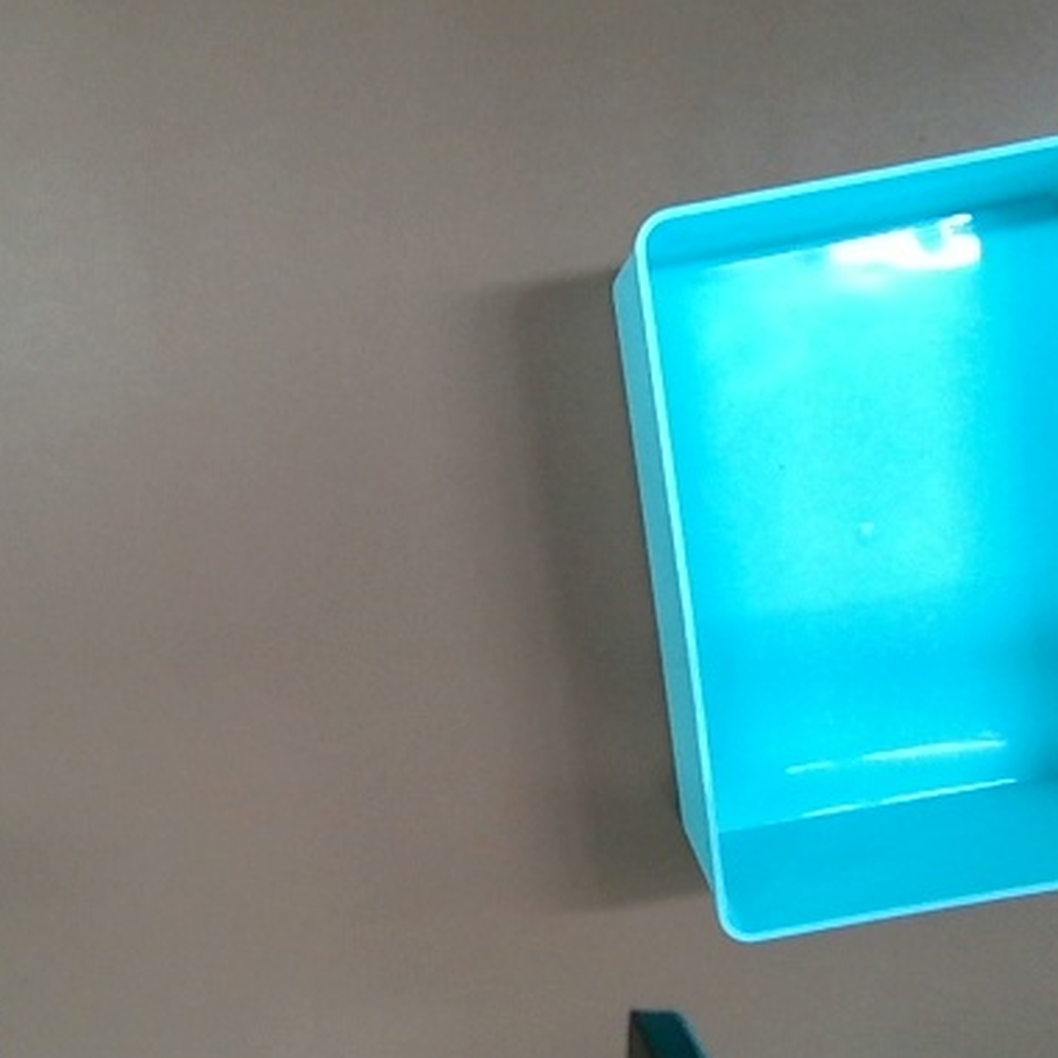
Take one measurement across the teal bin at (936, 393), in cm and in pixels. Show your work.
Actual size ~ 31.7 cm
Opposite edges: (922, 163), (1017, 892)
Size in the image = sqrt((1017 - 922)**2 + (892 - 163)**2) = 735 px
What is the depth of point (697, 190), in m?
0.52
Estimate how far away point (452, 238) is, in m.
0.53
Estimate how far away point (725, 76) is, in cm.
51.1
